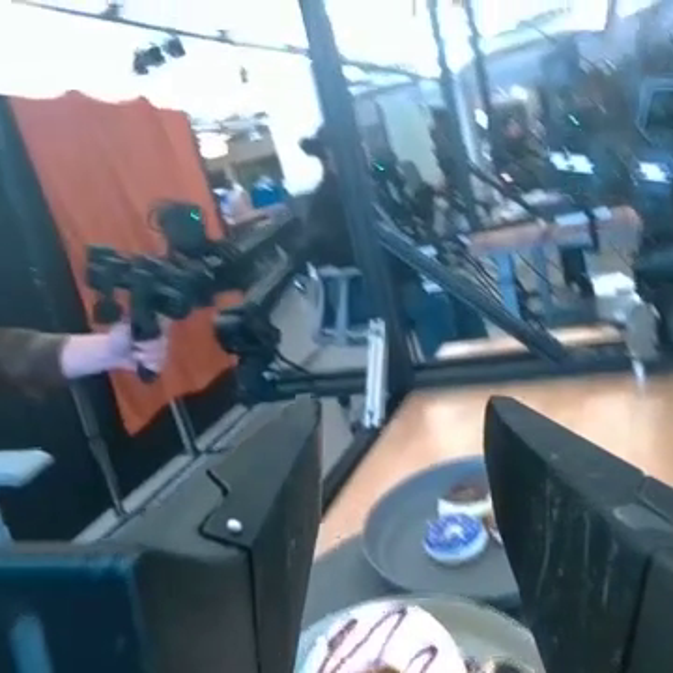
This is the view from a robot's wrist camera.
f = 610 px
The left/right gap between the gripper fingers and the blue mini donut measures 8 centimetres right.
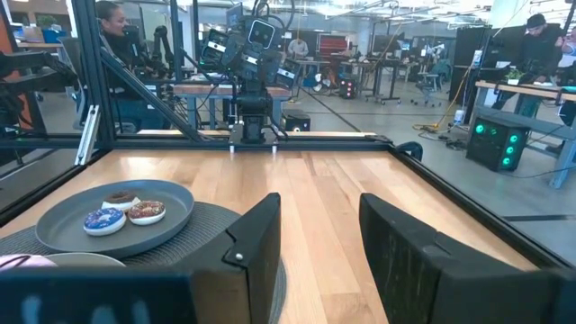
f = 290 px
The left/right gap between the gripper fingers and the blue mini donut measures 26 centimetres left.
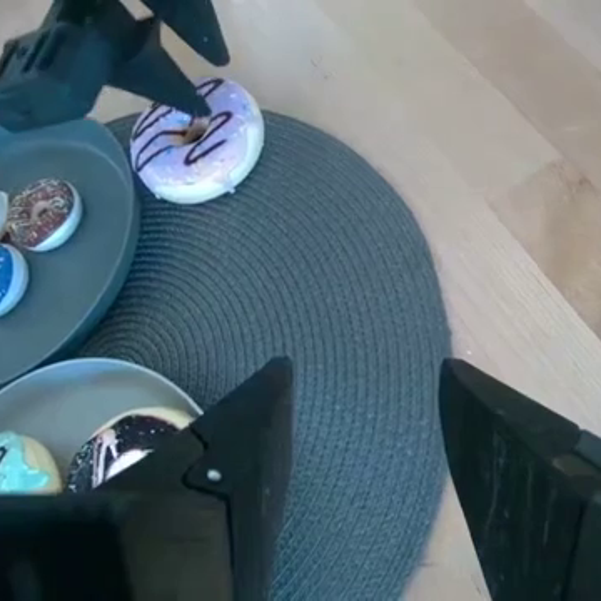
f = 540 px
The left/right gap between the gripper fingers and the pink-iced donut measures 9 centimetres left.
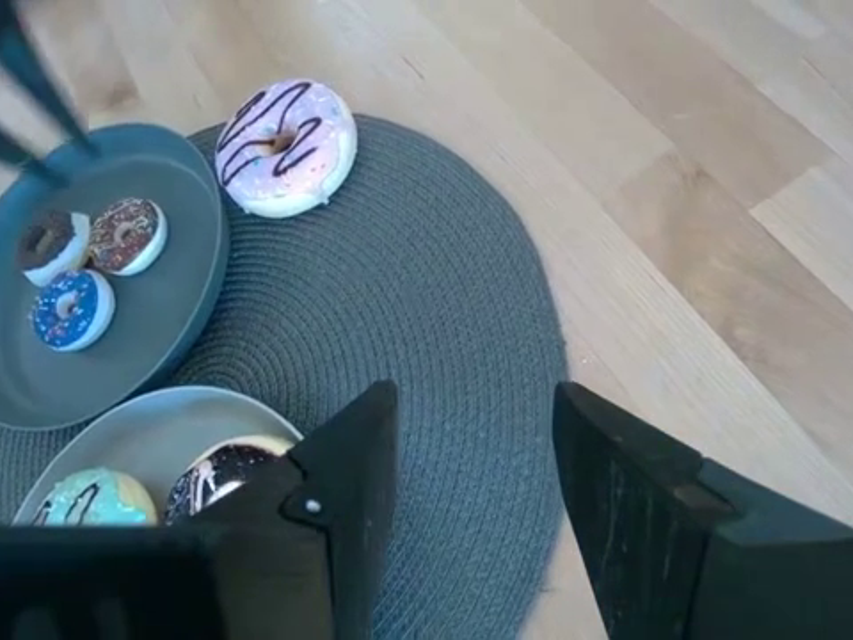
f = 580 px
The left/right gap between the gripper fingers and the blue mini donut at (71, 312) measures 22 centimetres left.
